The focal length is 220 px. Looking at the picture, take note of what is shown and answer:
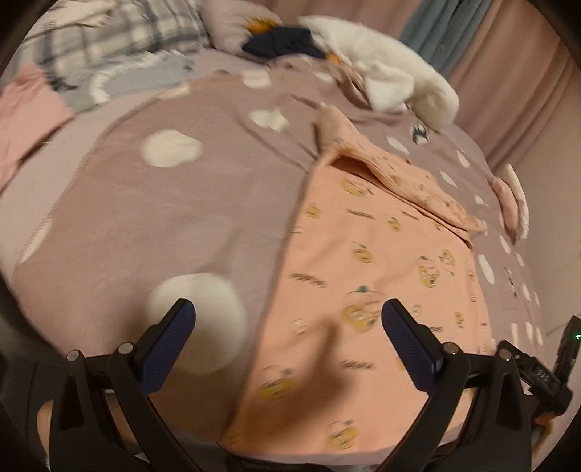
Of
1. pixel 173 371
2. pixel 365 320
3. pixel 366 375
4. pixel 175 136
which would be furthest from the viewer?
pixel 175 136

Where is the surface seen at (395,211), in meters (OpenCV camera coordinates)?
(0.132, -0.032, 0.258)

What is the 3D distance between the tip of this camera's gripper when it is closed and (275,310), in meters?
0.020

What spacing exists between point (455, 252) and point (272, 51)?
64.5 cm

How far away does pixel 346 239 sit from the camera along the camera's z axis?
19.9 cm

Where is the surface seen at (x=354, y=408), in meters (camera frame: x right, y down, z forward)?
(0.044, 0.119, 0.117)

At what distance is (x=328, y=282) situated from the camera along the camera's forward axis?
0.165 metres

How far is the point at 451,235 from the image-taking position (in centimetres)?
28.7

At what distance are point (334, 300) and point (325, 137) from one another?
204 millimetres

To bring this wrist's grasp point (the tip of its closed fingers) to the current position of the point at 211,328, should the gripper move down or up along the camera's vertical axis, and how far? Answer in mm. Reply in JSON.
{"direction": "down", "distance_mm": 21}

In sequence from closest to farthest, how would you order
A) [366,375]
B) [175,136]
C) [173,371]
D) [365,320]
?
[173,371] < [366,375] < [365,320] < [175,136]

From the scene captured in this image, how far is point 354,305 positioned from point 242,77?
0.437 m

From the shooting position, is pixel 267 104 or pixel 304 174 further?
pixel 267 104

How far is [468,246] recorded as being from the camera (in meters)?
0.296

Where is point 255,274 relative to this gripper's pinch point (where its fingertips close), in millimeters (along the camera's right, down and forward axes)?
(-24, -9, 22)

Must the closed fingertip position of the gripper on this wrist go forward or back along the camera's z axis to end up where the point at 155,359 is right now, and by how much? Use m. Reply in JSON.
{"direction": "back", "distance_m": 0.069}

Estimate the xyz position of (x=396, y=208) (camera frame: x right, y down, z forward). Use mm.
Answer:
(136, -38, 262)

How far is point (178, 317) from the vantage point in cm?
8.3

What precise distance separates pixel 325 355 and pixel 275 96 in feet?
1.321

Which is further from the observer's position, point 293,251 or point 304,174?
point 304,174

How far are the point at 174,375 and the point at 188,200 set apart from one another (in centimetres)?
13.1

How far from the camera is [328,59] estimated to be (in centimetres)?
46.6

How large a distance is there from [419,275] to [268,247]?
0.159 m

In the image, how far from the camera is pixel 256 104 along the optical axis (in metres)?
0.311

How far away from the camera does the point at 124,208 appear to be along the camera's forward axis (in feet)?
0.460

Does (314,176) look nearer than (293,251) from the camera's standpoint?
No

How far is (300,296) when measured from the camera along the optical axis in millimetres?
150
